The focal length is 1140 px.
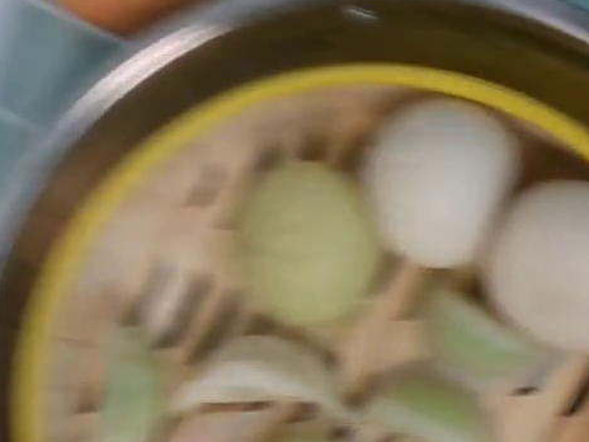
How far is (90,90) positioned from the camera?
39.1 cm

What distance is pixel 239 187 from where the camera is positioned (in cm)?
39.2

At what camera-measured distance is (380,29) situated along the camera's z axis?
0.367 metres

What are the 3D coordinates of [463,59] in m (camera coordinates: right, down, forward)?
(0.050, -0.049, 0.364)

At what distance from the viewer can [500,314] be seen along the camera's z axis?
0.387 metres

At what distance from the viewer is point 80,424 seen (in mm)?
399

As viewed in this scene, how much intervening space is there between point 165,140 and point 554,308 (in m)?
0.135

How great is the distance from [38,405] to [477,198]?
0.546ft

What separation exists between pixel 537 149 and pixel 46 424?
0.189 meters

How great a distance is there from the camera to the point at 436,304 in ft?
1.315

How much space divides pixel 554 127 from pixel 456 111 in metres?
0.032

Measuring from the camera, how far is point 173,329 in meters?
0.401

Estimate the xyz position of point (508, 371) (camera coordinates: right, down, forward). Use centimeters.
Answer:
(7.0, 5.0, 39.2)

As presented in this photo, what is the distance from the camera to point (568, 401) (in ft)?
1.273

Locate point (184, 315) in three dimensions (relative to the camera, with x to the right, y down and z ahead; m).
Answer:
(-0.038, 0.033, 0.401)

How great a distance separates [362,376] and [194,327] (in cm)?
6.1

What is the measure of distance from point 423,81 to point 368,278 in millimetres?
72

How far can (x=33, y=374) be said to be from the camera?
400 mm
